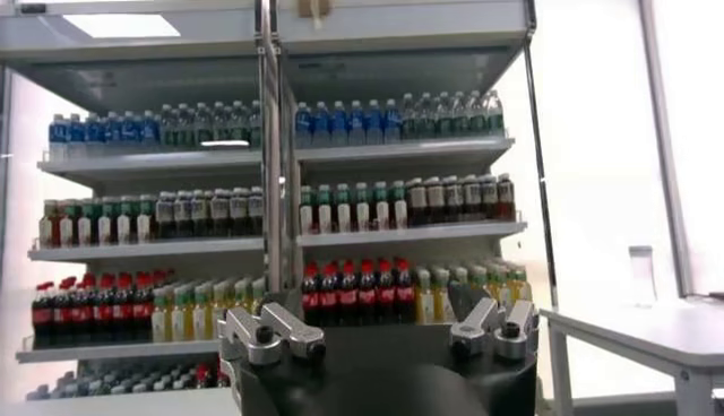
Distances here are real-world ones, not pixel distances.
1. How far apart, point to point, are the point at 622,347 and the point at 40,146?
106.2 in.
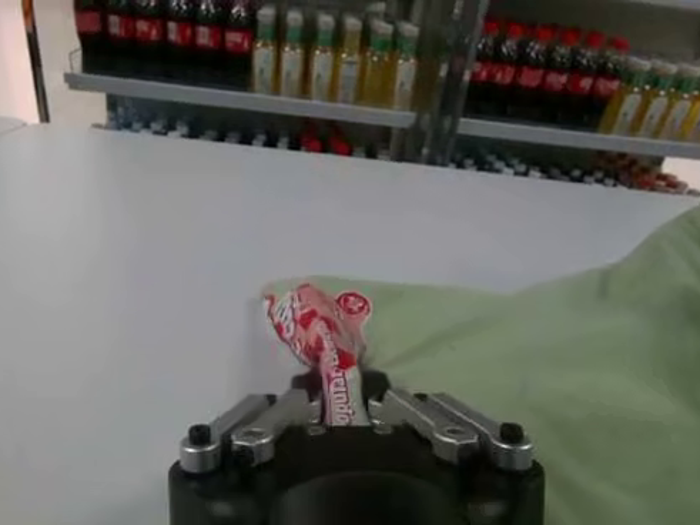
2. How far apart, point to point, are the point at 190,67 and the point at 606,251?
41.8 in.
